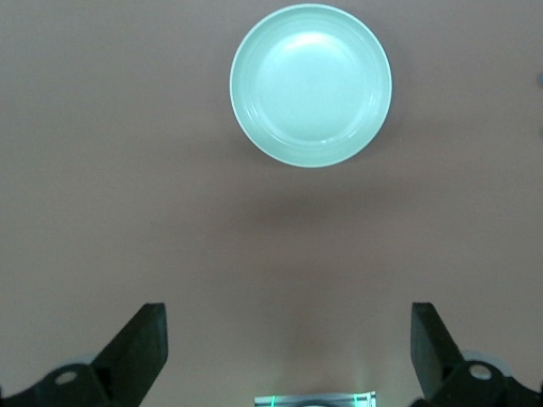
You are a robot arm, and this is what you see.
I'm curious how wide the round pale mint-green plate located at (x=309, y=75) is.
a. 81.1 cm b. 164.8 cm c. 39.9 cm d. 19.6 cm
d
